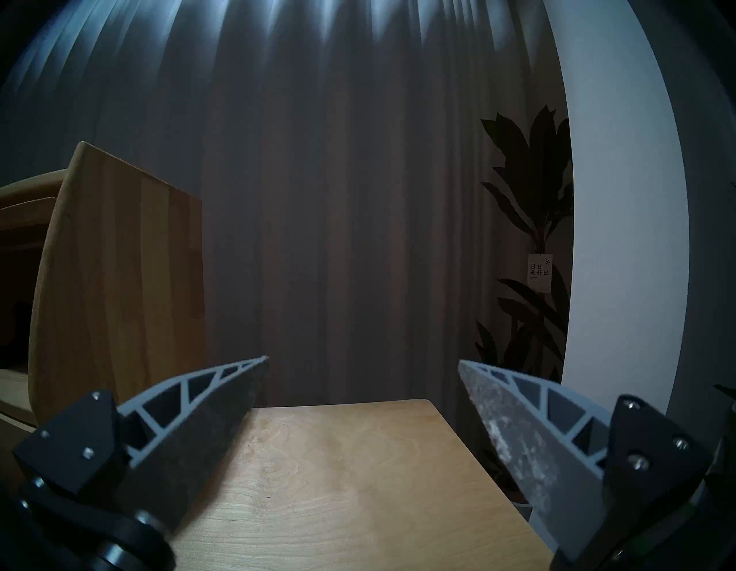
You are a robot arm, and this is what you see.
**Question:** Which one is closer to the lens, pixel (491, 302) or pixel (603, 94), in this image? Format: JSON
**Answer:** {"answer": "pixel (603, 94)"}

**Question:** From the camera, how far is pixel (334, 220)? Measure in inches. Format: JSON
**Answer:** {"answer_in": 40.2}

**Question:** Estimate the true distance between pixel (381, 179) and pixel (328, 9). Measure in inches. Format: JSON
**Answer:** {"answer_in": 30.9}

